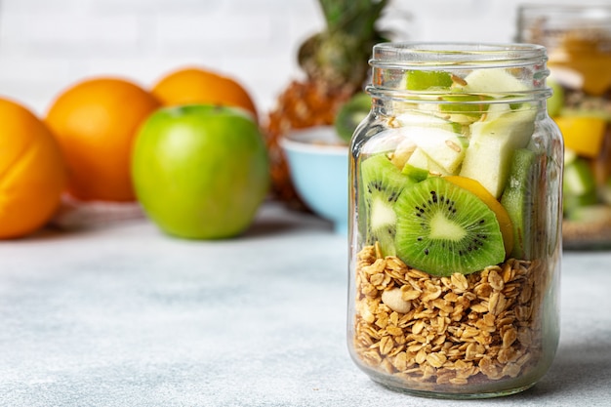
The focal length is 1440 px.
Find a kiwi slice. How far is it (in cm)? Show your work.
Location: (446, 229)
Edge pixels: (394, 205), (504, 256)
Apparent span = √((504 - 394)² + (256 - 205)²) = 121 px
Real span ≈ 4.6 cm
Depth = focal length · real span / apparent span = 1440 · 4.6 / 121 = 54.7 cm
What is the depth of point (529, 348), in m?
0.567
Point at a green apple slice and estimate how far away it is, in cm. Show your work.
Location: (496, 147)
Edge pixels: (475, 179), (522, 109)
Apparent span = √((522 - 475)² + (179 - 109)²) = 84 px
Real span ≈ 3.2 cm
Depth = focal length · real span / apparent span = 1440 · 3.2 / 84 = 54.9 cm
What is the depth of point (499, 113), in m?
0.565
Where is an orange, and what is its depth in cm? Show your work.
Location: (100, 135)
Edge pixels: (95, 199), (104, 77)
Apparent span = √((104 - 95)² + (199 - 77)²) = 122 px
Real span ≈ 7.4 cm
Depth = focal length · real span / apparent span = 1440 · 7.4 / 122 = 87.3 cm
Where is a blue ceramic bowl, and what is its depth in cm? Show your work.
Location: (319, 172)
Edge pixels: (305, 129), (342, 233)
Apparent span = √((342 - 305)² + (233 - 129)²) = 110 px
Real span ≈ 6.4 cm
Depth = focal length · real span / apparent span = 1440 · 6.4 / 110 = 83.8 cm
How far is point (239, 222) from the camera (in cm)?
83.5
